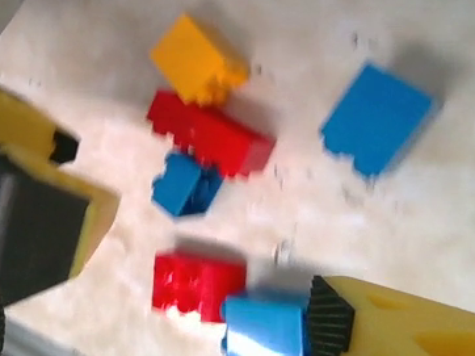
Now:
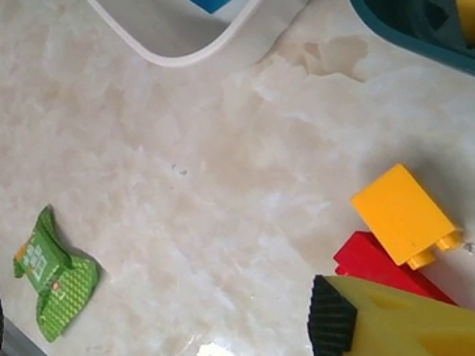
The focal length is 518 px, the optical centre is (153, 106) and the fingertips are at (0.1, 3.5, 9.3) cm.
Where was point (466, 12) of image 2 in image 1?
out of view
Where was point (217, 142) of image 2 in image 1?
[60, 47]
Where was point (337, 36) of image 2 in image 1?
out of view
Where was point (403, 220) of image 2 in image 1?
[188, 62]
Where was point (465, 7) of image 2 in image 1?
out of view
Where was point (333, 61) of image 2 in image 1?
out of view
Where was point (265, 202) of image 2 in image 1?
[104, 88]
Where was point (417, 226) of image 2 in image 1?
[200, 64]
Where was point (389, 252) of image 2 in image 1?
[182, 91]
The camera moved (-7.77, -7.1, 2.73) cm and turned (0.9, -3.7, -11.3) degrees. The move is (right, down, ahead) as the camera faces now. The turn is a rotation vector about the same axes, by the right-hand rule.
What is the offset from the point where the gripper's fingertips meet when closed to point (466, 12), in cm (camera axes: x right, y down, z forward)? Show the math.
In image 1: out of view, so can't triangulate
Depth by eye ≈ 25.7 cm
Right of the camera ≈ 15.7 cm
Down from the camera ≈ -4.7 cm
From the fingertips = (right, down, depth) - fingertips = (15.7, -4.7, 25.7) - (0.1, 3.5, 9.3) = (15.6, -8.2, 16.4) cm
Between the fingers? no
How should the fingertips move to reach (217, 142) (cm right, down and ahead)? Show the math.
In image 1: (60, 47)
Lens distortion: small
With the camera's turn undone = (60, 47) rotated by (-0.9, 3.7, 11.3) degrees = (106, 42)
Shift in x = 106 - 217 = -111 px
Pixels from centre = 106 - 153 = -47 px
Depth = (focal length × move right - pixels from centre × move ahead) / shift = (518 × (-7.77) - (-47) × 2.73) / (-111) = (-4024.86 - (-128.31)) / (-111) = -3896.55 / (-111) = 35.1 cm
Right of the camera = (x - centre x) × depth / focal length = (217 - 153) × 35.1 / 518 = 4.3 cm
Down from the camera = (y - centre y) × depth / focal length = (142 - 106) × 35.1 / 518 = 2.4 cm
From the fingertips = (right, down, depth) - fingertips = (4.3, 2.4, 35.1) - (0.1, 3.5, 9.3) = (4.2, -1.1, 25.8) cm
Between the fingers? no
